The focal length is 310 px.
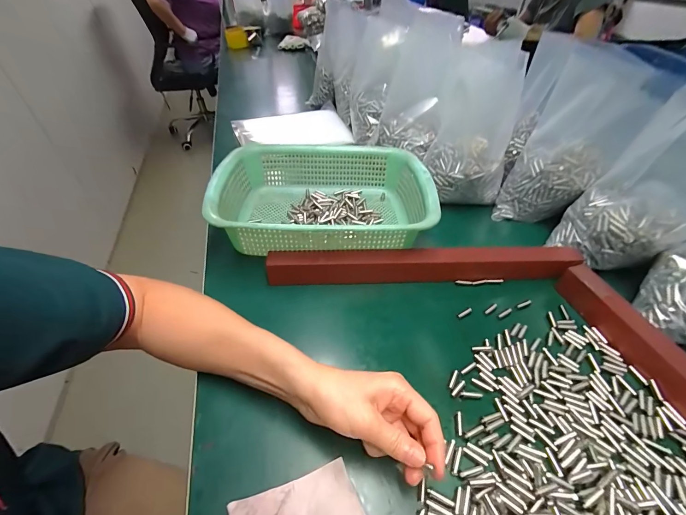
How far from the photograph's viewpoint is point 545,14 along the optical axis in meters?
1.250

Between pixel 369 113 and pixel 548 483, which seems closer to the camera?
pixel 548 483

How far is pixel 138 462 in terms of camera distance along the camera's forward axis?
378 millimetres

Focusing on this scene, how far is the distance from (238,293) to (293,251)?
0.087 m

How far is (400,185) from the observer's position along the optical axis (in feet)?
1.720

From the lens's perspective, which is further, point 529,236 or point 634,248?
point 529,236

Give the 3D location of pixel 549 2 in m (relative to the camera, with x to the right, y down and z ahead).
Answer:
(0.802, -0.990, 1.222)

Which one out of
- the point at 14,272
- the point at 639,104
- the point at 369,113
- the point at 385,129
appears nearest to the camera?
the point at 14,272

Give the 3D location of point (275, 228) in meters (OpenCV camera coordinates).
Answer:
(-0.078, -0.033, 0.363)

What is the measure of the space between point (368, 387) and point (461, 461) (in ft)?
0.357

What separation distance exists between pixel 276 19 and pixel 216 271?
1.402 m

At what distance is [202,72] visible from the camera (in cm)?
202.5

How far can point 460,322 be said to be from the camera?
1.220ft

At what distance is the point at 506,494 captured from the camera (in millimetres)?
246

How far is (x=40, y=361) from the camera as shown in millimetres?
228

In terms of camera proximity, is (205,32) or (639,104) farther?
(205,32)

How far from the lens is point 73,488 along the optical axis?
13.01 inches

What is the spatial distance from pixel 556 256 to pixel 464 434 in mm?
260

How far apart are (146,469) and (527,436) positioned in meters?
0.415

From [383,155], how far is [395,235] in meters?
0.197

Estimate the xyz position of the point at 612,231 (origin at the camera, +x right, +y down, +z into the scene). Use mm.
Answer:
(331, -32, 388)

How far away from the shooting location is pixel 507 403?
0.300 m

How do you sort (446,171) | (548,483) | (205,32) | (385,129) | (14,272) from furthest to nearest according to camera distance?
(205,32)
(385,129)
(446,171)
(548,483)
(14,272)
